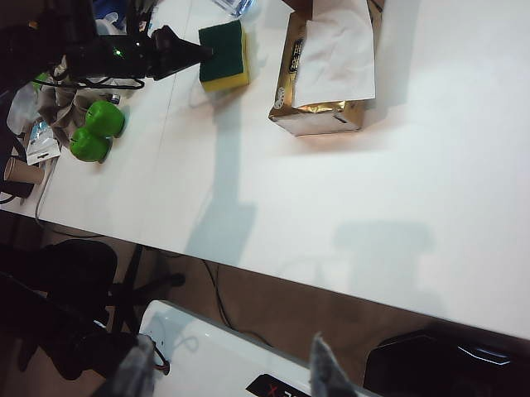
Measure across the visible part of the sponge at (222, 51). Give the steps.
Actual size: about 10.5 cm
Edges: (220, 24), (225, 89)
Size in pixels = sqrt((225 - 220)^2 + (89 - 24)^2) = 65 px
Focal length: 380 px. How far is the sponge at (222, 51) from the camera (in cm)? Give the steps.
Distance = focal length * actual size / size in pixels = 380 * 10.5 / 65 = 61.4 cm
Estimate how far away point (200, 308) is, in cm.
175.2
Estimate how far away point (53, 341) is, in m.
0.481
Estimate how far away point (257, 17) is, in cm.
60.0
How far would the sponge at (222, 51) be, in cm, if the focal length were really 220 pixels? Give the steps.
Distance = focal length * actual size / size in pixels = 220 * 10.5 / 65 = 35.5 cm
